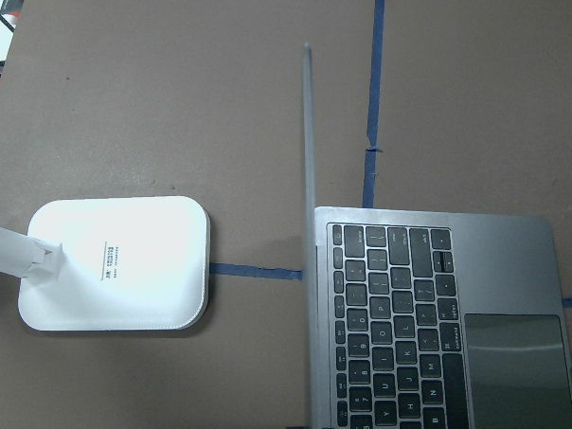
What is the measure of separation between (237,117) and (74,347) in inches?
10.29

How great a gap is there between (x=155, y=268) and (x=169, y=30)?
10.32 inches

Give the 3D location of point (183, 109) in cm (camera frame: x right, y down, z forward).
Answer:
(-10.4, -10.7, 44.8)

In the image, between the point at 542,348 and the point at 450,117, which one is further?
the point at 450,117

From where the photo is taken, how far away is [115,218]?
402mm

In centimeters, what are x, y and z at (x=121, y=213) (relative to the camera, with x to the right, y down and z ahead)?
(-15.1, -0.1, 40.2)

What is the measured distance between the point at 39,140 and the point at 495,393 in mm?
484

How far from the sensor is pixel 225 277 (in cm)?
39.6

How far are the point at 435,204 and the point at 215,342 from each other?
0.756 ft

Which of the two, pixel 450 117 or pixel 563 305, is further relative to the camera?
pixel 450 117

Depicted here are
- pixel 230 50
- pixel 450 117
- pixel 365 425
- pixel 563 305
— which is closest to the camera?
pixel 365 425

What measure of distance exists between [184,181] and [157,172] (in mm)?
29

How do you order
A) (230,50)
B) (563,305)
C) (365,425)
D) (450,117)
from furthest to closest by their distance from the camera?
1. (230,50)
2. (450,117)
3. (563,305)
4. (365,425)

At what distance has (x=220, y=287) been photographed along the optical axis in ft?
1.29

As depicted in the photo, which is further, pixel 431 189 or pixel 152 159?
pixel 152 159

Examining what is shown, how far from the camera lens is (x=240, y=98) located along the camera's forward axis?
0.45m

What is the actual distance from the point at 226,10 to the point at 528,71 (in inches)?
12.31

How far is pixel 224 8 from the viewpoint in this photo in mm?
478

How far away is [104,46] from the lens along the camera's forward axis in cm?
47.8

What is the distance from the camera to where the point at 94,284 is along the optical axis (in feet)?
1.27

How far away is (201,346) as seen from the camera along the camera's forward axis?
0.38m

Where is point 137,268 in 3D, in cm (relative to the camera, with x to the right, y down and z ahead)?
(-13.1, 4.8, 38.7)

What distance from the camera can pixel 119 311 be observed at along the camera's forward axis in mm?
379
